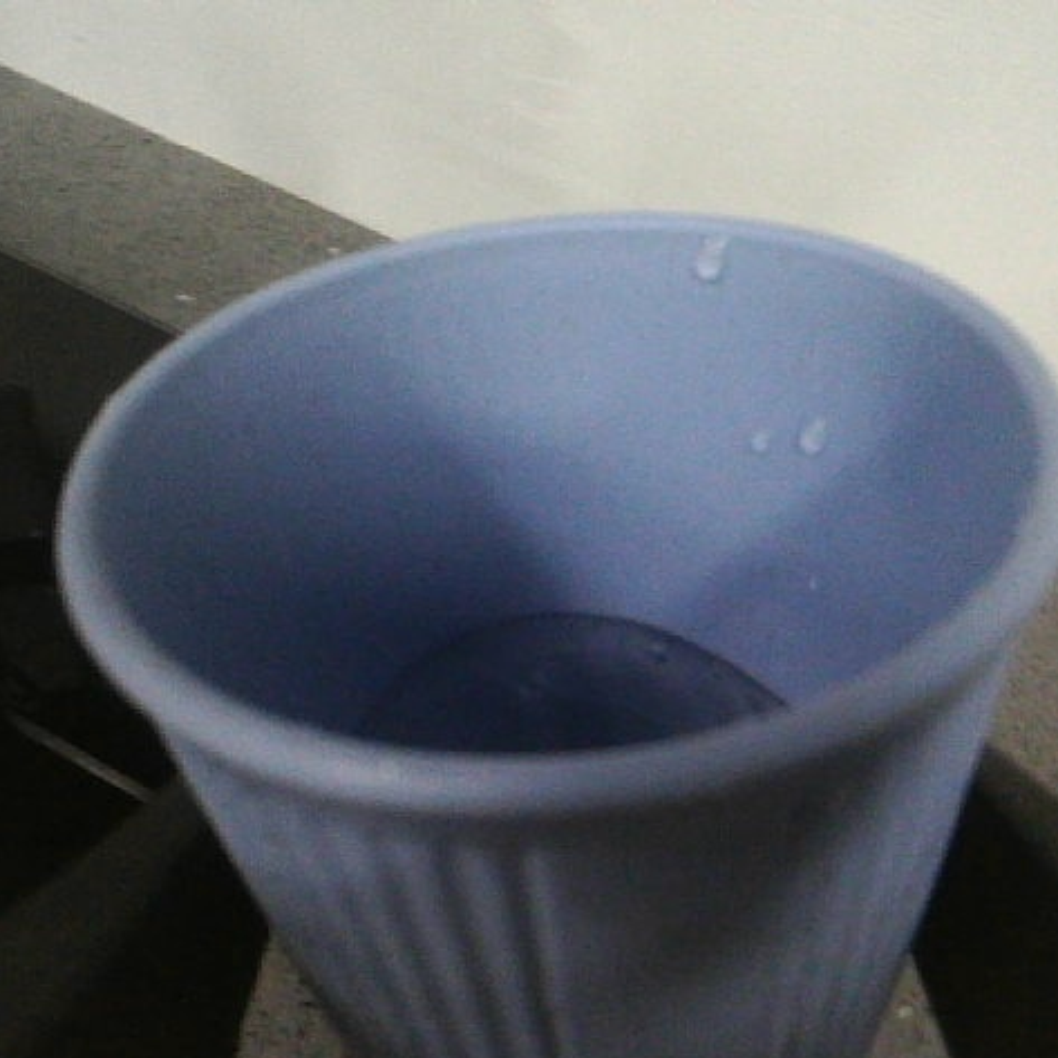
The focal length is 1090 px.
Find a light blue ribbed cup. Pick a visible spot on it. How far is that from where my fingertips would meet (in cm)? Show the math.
Where the fingertips would meet: pixel (605, 810), depth ≈ 11.7 cm
Light blue ribbed cup: pixel (757, 441), depth ≈ 13.5 cm
Ahead = object depth - fingertip depth = 13.5 - 11.7 = 1.8 cm
Right of the fingertips ≈ 1.9 cm
Down from the fingertips ≈ -4.1 cm
Total distance = √(ahead² + right² + down²) = √(1.8² + 1.9² + (-4.1)²) = 4.9 cm
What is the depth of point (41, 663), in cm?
28.1
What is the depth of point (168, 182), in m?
0.462
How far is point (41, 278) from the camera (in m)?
0.403
